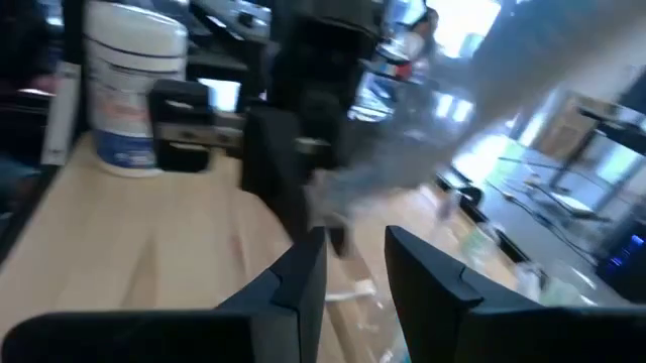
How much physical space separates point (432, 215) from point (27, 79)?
99.7 cm

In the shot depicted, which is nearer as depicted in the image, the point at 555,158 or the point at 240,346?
the point at 240,346

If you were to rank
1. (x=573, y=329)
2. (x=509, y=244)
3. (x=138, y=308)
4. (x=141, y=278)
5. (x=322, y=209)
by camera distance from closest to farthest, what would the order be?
(x=573, y=329)
(x=322, y=209)
(x=138, y=308)
(x=141, y=278)
(x=509, y=244)

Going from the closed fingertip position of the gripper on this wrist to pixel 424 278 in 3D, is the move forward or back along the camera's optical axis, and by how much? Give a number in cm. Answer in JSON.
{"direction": "back", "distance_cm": 3.6}

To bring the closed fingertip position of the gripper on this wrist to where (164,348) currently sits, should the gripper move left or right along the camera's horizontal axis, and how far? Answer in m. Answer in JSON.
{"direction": "left", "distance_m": 0.029}

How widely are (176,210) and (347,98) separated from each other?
1.088 feet

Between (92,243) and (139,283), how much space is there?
7.8cm

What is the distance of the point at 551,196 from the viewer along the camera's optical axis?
336.5cm

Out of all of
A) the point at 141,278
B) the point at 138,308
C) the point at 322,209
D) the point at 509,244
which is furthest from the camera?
the point at 509,244

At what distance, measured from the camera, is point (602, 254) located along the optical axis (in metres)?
2.605

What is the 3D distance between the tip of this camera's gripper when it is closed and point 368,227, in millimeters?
453

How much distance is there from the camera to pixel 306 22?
172 mm

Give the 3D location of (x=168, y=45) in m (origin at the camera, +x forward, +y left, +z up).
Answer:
(0.403, 0.200, 0.168)

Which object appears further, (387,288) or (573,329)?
(387,288)

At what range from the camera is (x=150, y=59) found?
39.3 cm

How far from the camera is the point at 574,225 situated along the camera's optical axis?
10.124ft

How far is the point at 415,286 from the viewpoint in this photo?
78 mm

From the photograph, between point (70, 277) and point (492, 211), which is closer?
point (70, 277)

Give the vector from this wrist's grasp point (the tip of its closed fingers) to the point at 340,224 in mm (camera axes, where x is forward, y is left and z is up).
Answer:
(40, 5, -1)

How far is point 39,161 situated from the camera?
435 millimetres

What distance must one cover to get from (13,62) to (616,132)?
159.63 inches

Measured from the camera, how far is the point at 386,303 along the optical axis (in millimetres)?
420

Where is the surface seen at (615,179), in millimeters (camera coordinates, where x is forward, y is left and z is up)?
(3086, -2726, 9)

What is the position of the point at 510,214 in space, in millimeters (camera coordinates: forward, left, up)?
(2942, -1636, -302)

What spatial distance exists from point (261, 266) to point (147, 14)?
1.142ft

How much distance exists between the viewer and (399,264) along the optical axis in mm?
89

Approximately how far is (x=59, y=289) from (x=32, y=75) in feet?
2.527
